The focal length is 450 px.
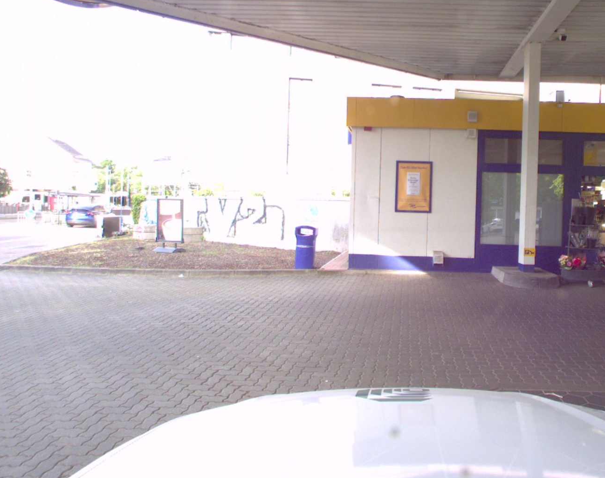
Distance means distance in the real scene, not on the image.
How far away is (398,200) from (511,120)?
2805 millimetres

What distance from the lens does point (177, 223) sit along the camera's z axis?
13879mm

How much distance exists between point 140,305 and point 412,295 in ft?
13.9

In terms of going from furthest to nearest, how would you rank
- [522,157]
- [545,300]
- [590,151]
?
[590,151] → [522,157] → [545,300]

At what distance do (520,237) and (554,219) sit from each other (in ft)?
4.19

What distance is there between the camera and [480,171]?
8716 millimetres

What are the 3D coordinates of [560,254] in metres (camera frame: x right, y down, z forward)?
(5.28, 0.32, 8.46)

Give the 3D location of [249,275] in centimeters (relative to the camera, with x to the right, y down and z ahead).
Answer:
(-100, 73, 987)

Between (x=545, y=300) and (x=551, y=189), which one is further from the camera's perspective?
(x=551, y=189)

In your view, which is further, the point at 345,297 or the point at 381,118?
the point at 381,118

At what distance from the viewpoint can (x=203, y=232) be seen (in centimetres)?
2000

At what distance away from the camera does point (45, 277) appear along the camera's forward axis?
11204 millimetres

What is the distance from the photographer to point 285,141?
1581 inches

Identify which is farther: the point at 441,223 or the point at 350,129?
the point at 350,129

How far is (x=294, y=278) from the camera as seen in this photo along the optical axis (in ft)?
29.8

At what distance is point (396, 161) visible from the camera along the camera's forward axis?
9.08 metres

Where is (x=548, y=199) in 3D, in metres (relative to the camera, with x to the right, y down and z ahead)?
(5.07, -0.79, 8.50)

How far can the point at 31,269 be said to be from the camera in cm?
1218

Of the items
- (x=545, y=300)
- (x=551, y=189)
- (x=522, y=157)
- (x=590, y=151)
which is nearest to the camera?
(x=545, y=300)

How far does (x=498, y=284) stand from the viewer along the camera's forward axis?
7594 millimetres

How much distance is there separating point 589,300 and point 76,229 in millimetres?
32168

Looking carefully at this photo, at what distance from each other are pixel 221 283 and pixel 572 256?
6.65 meters

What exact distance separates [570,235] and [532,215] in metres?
0.76
